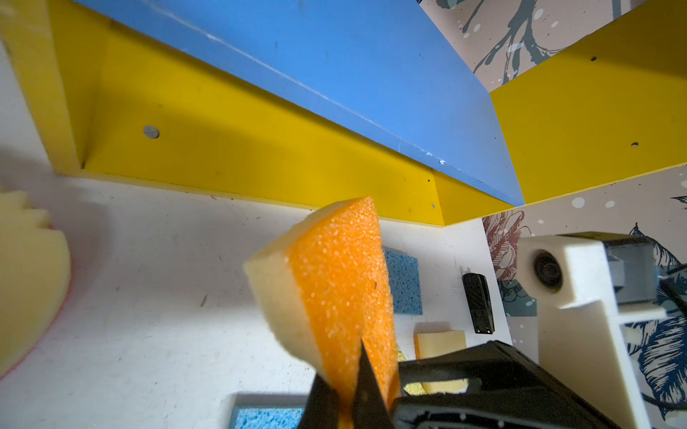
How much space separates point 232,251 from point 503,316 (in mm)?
649

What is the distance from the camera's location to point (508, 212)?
27.03 inches

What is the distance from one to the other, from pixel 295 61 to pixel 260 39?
0.053 feet

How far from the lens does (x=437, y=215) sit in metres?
0.46

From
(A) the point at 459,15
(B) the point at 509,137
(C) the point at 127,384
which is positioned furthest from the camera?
(A) the point at 459,15

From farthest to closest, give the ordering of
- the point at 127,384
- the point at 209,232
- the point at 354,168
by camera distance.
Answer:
1. the point at 354,168
2. the point at 209,232
3. the point at 127,384

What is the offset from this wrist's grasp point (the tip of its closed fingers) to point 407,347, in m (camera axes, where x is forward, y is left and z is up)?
(0.228, -0.089, -0.122)

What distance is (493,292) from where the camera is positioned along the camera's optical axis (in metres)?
0.58

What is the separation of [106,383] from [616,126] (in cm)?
56.0

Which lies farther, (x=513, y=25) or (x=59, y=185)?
(x=513, y=25)

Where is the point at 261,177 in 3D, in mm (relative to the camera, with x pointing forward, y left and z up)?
(230, 77, 28)

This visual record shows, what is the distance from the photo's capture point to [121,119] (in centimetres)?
17.0

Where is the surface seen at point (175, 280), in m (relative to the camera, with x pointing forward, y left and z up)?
(0.175, 0.121, -0.048)

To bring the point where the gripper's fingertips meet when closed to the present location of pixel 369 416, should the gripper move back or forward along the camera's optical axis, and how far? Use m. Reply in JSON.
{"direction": "back", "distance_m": 0.034}

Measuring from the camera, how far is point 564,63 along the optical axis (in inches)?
14.31

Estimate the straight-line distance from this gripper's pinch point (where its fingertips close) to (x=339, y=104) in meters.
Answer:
0.10

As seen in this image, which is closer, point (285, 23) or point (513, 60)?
point (285, 23)

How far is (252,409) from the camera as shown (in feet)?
0.57

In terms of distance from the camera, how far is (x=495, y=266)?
2.274 ft

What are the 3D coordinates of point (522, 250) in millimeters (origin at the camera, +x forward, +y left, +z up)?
(128, -96, -20)

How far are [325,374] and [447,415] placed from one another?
8.0 centimetres

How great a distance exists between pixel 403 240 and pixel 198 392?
302mm

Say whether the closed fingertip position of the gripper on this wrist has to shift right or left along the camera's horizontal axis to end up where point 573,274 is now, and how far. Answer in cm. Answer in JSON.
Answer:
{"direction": "right", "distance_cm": 10.1}

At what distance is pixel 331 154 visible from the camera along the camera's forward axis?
302mm

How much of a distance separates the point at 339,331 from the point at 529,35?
0.71 meters

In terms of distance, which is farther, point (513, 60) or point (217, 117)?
point (513, 60)

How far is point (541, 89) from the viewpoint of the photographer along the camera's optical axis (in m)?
0.38
